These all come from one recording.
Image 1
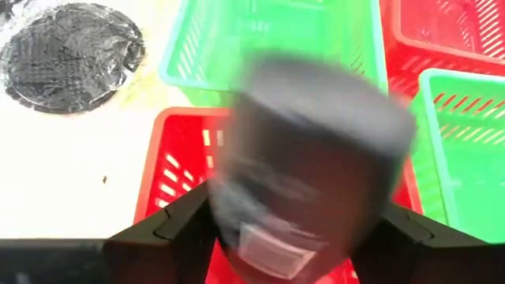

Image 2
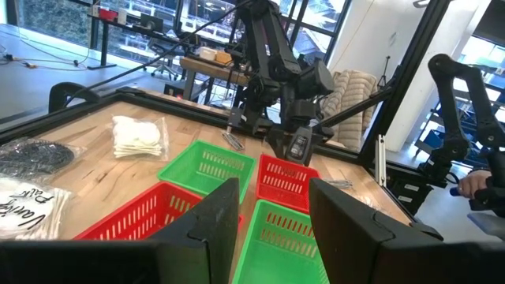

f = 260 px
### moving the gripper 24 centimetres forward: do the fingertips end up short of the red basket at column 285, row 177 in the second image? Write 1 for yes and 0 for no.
1

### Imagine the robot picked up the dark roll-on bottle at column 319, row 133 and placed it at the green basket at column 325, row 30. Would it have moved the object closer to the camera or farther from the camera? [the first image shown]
farther

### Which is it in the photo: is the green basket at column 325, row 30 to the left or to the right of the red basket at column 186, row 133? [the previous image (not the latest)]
right

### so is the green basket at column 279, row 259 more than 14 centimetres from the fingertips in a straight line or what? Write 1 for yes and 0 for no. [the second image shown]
1

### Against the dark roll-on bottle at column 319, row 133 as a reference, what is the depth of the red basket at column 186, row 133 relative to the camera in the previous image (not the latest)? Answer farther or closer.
farther

